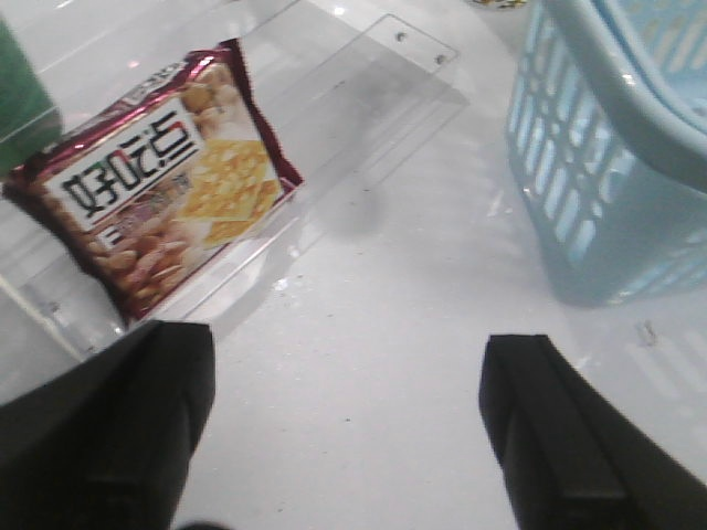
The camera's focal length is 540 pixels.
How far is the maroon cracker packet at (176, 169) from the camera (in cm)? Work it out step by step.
Actual span ≈ 13.6 cm
Opposite edges: (69, 250), (258, 109)
Apparent span = √((258 − 69)² + (250 − 109)²) = 236 px
Distance = focal length × actual span ÷ apparent span = 540 × 13.6 ÷ 236 = 31.1 cm
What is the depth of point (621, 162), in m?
0.250
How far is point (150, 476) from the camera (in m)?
0.075
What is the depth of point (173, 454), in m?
0.086
